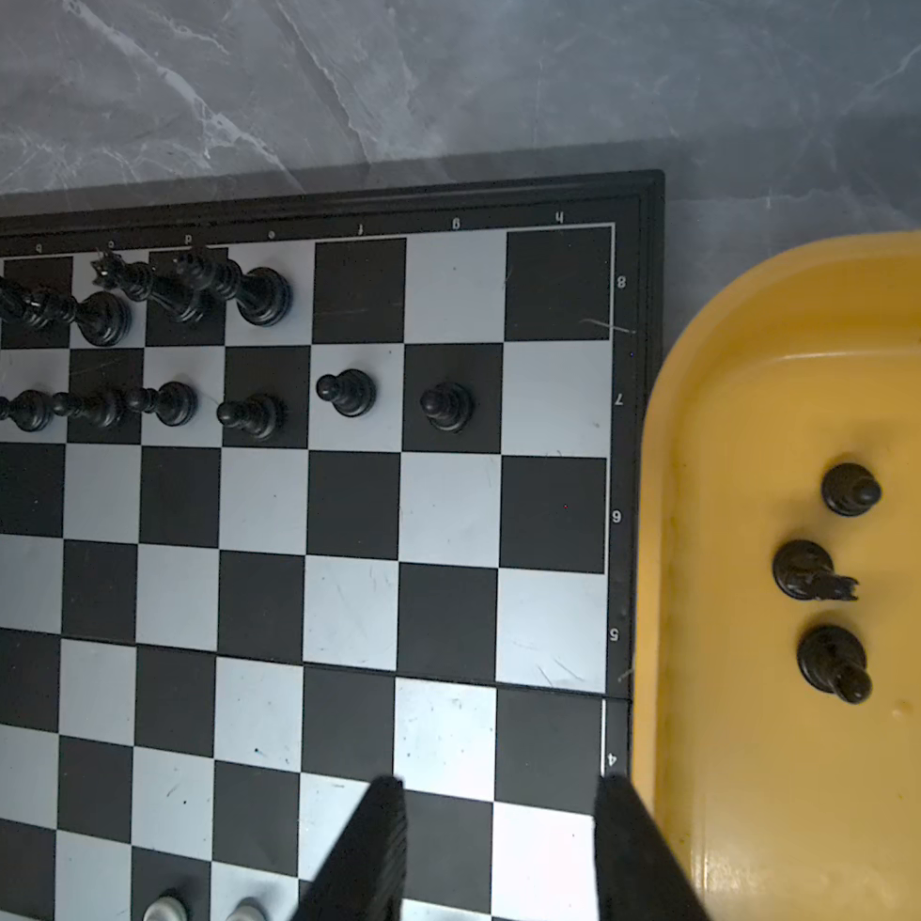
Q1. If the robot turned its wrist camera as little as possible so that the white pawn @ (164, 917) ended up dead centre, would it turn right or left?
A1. left

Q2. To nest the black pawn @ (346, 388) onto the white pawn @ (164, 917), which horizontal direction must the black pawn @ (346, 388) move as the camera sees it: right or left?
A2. left

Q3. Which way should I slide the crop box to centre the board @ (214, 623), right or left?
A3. left

